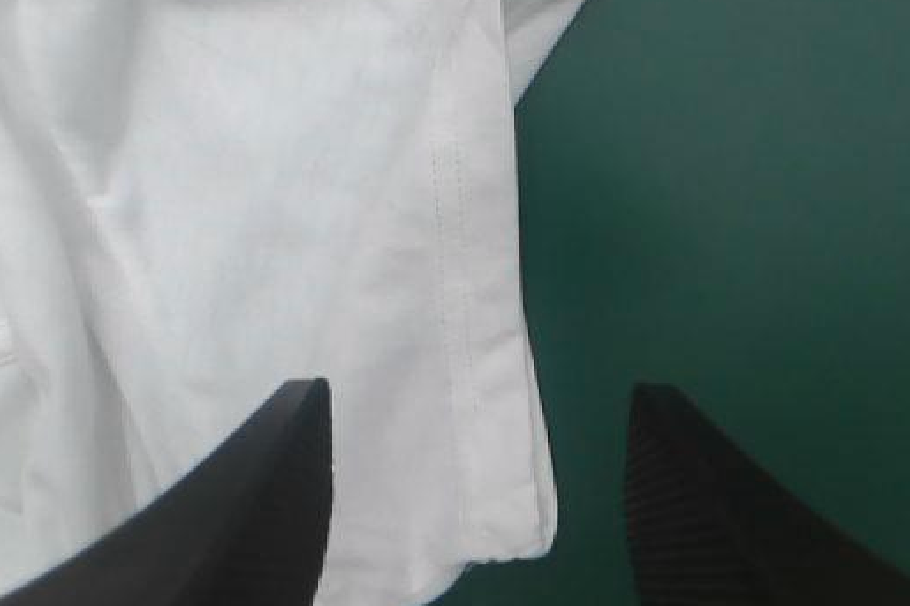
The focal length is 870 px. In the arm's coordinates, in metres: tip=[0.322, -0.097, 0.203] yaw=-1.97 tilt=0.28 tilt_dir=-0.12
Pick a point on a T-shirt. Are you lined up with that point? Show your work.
T-shirt: pixel (211, 140)
Spot straight below the gripper: (507, 295)
Error right in the picture ≈ -0.083 m
Error up in the picture ≈ 0.040 m
Picture right, in the arm's axes = (cos(yaw), sin(yaw)) = (cos(-1.97), sin(-1.97)) = (-0.389, -0.921)
Picture up, in the arm's axes = (-sin(yaw), cos(yaw)) = (0.921, -0.389)
Move = error right × picture right + error up × picture up = -0.083 × (-0.389, -0.921) + 0.040 × (0.921, -0.389) = (0.069, 0.061) m
New position = tip + move = (0.322, -0.097) + (0.069, 0.061) = (0.391, -0.036) m
Distance to move = √(0.069² + 0.061²) = 0.092 m
Lined up (within 0.02 m)? 0.092 ≥ 0.02, so no
